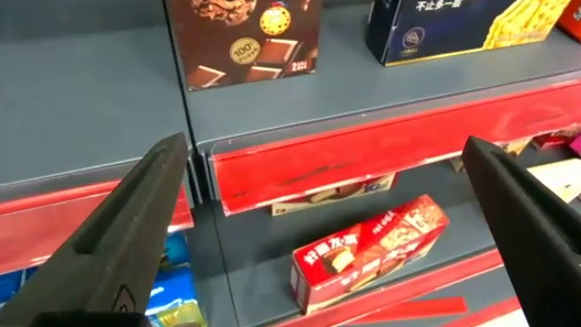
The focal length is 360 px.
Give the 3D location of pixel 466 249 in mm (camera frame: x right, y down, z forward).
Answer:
(286, 140, 578)

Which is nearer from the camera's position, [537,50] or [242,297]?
[537,50]

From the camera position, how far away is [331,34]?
0.259 m

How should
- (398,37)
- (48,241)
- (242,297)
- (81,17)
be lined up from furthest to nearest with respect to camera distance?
(242,297) → (81,17) → (398,37) → (48,241)

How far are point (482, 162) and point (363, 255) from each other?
1.258 feet

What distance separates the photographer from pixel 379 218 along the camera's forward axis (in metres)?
0.502

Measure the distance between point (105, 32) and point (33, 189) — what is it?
126 mm

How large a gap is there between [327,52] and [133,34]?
13.6 centimetres

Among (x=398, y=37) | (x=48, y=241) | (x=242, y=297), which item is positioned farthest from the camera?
(x=242, y=297)

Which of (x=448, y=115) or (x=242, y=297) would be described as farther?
(x=242, y=297)

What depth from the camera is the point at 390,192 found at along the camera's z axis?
24.98 inches

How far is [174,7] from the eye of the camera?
0.180 meters

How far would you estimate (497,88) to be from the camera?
0.763ft

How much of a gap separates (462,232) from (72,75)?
23.19 inches

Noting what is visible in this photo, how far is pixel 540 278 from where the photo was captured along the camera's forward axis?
0.081 m

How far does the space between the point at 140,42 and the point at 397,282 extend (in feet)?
1.551

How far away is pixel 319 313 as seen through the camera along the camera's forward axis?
0.525 m

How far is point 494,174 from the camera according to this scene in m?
0.102

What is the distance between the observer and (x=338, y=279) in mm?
459

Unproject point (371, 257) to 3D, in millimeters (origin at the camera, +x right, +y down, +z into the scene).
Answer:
(106, 123, 471)

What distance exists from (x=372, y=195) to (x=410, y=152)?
16.21 inches

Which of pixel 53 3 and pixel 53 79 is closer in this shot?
pixel 53 79

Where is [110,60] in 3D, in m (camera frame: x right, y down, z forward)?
(-0.117, -0.068, 0.237)
